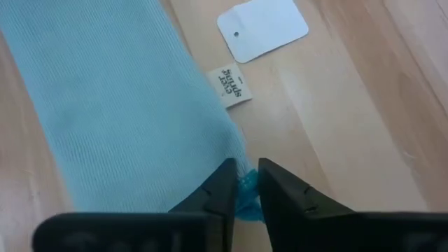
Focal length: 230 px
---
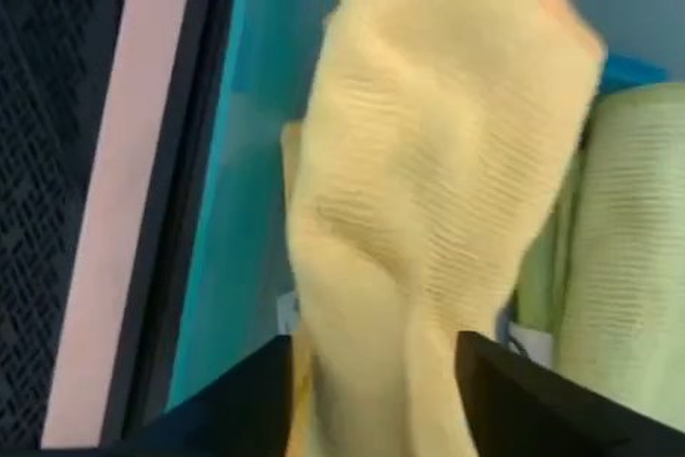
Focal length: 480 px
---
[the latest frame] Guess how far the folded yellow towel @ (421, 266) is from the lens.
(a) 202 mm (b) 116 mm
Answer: b
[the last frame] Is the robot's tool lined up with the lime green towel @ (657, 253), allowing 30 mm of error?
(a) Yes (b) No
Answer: b
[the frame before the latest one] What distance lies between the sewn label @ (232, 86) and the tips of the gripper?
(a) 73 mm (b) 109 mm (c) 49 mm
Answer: c
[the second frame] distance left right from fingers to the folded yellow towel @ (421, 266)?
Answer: 12 mm to the right
